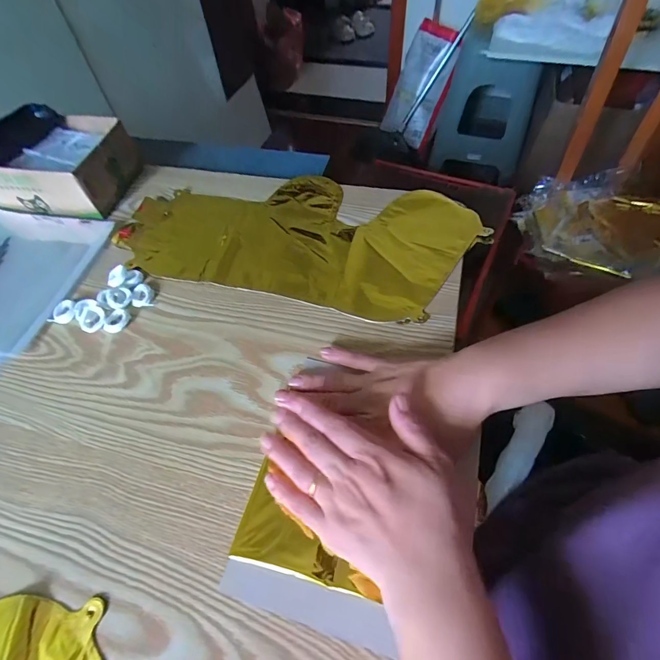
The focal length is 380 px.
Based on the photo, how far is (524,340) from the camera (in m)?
0.291

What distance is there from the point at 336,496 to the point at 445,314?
0.714 ft

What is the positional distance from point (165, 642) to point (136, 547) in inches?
2.63

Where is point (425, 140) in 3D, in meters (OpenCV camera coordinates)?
(0.467, -0.930, 1.851)

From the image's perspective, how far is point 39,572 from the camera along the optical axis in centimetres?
28.1

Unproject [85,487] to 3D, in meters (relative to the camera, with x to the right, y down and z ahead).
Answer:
(-0.203, 0.131, 0.313)

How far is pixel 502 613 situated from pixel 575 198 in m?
0.818

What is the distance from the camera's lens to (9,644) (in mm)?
256

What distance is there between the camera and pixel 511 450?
47.1cm

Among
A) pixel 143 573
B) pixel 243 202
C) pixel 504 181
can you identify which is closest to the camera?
pixel 143 573

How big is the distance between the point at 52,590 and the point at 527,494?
17.09 inches

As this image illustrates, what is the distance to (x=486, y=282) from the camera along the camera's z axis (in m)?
0.767

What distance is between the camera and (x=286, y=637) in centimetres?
24.9

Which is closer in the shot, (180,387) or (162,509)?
(162,509)

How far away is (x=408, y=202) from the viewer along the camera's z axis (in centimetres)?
48.7

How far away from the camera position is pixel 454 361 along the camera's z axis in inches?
11.70

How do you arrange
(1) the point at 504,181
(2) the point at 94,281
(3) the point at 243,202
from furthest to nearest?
(1) the point at 504,181, (3) the point at 243,202, (2) the point at 94,281

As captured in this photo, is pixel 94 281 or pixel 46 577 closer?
pixel 46 577

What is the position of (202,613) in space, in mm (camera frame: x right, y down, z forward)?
(-88, 195, 260)

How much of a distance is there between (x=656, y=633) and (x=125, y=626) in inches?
12.27

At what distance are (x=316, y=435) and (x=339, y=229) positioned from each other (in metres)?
0.283

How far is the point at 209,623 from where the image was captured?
25.6 centimetres
